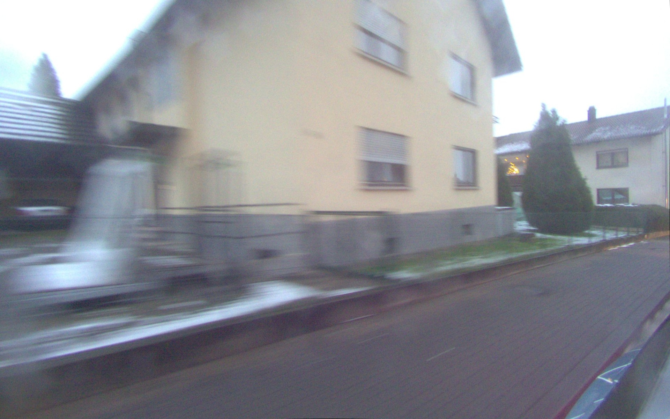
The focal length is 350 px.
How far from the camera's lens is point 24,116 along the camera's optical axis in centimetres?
1431

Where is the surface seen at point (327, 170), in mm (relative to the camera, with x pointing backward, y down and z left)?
(-6791, -666, 56)

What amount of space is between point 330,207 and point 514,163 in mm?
30936

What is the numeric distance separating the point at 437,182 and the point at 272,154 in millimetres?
5216

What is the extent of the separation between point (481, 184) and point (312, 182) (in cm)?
810

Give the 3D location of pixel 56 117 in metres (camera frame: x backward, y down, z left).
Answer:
(-15.26, -3.74, 12.08)

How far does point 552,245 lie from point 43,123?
19494mm

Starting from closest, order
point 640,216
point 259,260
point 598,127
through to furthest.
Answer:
point 259,260 < point 640,216 < point 598,127

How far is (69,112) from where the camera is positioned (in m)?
15.8

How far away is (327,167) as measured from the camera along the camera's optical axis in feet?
22.3

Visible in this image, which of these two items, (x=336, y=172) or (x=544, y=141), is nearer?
(x=336, y=172)

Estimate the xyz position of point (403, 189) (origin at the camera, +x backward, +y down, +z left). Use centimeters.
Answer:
(-872, -38, -184)

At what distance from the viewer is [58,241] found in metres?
2.45

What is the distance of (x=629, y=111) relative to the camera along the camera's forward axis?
2932cm

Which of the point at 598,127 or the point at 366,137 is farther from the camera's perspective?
the point at 598,127

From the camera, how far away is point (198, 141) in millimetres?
9153

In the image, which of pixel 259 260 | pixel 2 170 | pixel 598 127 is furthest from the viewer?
pixel 598 127

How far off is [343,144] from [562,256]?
648cm

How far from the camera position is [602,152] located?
26498mm

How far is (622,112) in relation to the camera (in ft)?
97.8

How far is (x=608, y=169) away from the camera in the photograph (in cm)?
2607

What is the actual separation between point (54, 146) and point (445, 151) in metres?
16.7

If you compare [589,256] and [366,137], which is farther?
[589,256]
